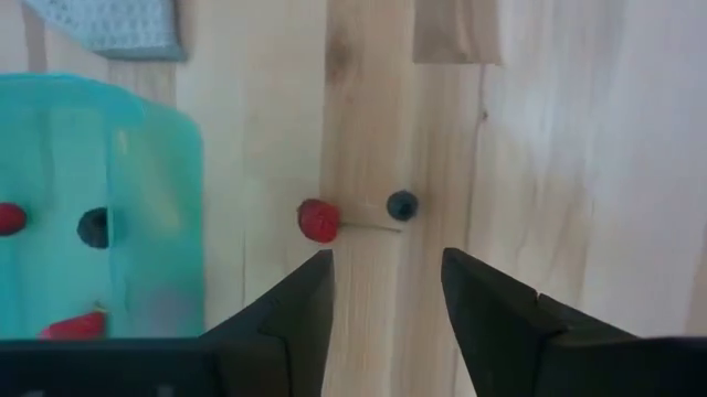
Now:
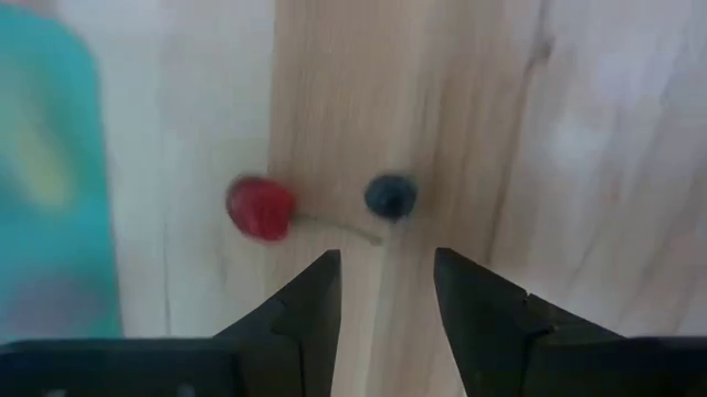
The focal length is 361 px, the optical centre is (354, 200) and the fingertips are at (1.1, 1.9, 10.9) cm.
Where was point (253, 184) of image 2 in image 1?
[313, 205]
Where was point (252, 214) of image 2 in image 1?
[314, 225]
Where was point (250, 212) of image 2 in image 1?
[313, 223]
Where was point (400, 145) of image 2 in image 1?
[405, 173]
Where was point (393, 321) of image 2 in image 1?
[409, 292]
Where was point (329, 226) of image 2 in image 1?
[362, 229]
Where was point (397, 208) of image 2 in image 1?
[407, 213]
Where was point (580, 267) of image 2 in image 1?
[521, 243]
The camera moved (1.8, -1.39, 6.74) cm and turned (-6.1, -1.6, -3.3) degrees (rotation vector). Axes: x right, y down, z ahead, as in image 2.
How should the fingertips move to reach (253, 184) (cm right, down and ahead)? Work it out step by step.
Match in image 1: (313, 205)
Lens distortion: small
Corrected for the turn = (313, 205) rotated by (6.1, 1.6, 3.3) degrees = (324, 164)
Disparity in x = 324 - 253 = 71 px
Pixels from centre = 324 - 354 = -30 px
Depth = (focal length × move right - pixels from centre × move ahead) / disparity = (361 × 1.8 - (-30) × 6.74) / 71 = (649.8 - (-202.2)) / 71 = 852 / 71 = 12.0 cm
Right of the camera = (x - centre x) × depth / focal length = (253 - 354) × 12.0 / 361 = -3.4 cm
Down from the camera = (y - centre y) × depth / focal length = (184 - 200) × 12.0 / 361 = -0.5 cm
Offset = (right, down, depth) - fingertips = (-3.4, -0.5, 12.0) - (1.1, 1.9, 10.9) = (-4.5, -2.4, 1.1) cm
Is that point where the fingertips would close? no
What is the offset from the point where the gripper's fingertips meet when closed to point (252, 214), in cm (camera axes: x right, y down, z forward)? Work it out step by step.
Match in image 1: (314, 225)
Lens distortion: small
Corrected for the turn = (314, 225) rotated by (6.1, 1.6, 3.3) degrees = (324, 184)
Disparity in x = 324 - 252 = 72 px
Pixels from centre = 324 - 354 = -30 px
Depth = (focal length × move right - pixels from centre × move ahead) / disparity = (361 × 1.8 - (-30) × 6.74) / 72 = (649.8 - (-202.2)) / 72 = 852 / 72 = 11.8 cm
Right of the camera = (x - centre x) × depth / focal length = (252 - 354) × 11.8 / 361 = -3.3 cm
Down from the camera = (y - centre y) × depth / focal length = (214 - 200) × 11.8 / 361 = 0.5 cm
Offset = (right, down, depth) - fingertips = (-3.3, 0.5, 11.8) - (1.1, 1.9, 10.9) = (-4.4, -1.4, 0.9) cm
Is that point where the fingertips would close? maybe
